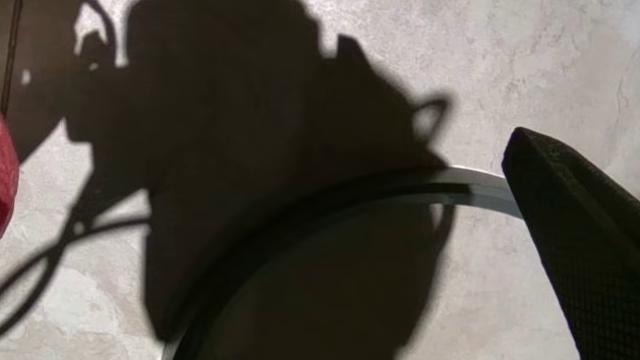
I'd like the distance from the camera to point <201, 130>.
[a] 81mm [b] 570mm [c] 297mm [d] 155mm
[c]
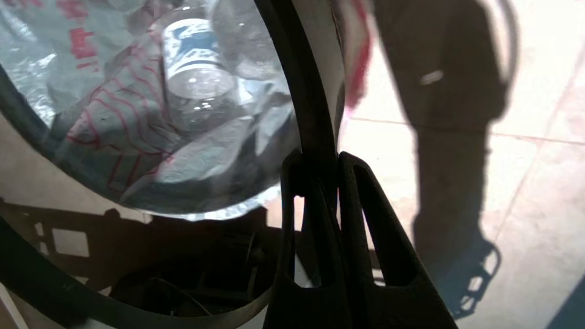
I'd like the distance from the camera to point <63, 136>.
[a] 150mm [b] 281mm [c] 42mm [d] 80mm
[b]
